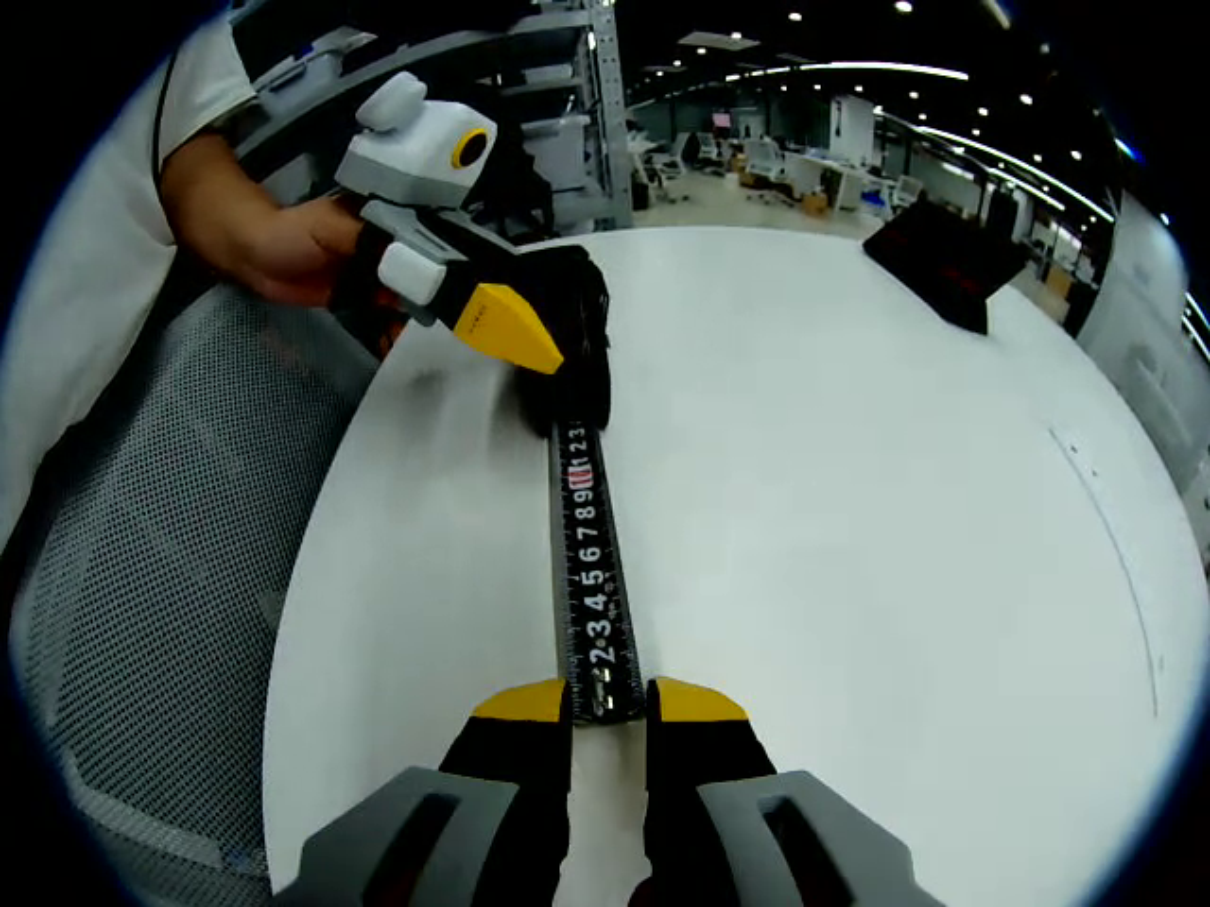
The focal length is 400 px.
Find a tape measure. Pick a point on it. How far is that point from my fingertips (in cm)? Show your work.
Where the fingertips would meet: pixel (621, 663), depth ~ 12.5 cm
Tape measure: pixel (598, 652), depth ~ 11.3 cm
Ahead = object depth - fingertip depth = 11.3 - 12.5 = -1.2 cm
Right of the fingertips ~ -0.8 cm
Down from the fingertips ~ -1.0 cm
Total distance = sqrt(ahead**2 + right**2 + down**2) = sqrt((-1.2)**2 + (-0.8)**2 + (-1.0)**2) = 1.8 cm
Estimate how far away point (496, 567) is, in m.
0.163
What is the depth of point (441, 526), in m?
0.179
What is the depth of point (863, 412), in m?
0.207
